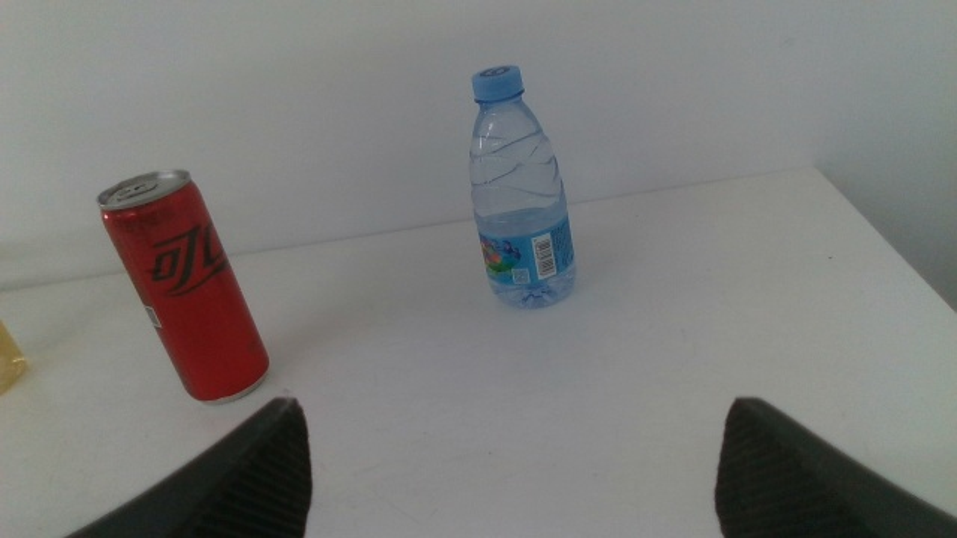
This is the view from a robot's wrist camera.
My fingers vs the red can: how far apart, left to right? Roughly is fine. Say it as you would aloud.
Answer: nineteen centimetres to the left
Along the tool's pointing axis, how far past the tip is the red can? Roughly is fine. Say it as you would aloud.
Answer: twenty-eight centimetres
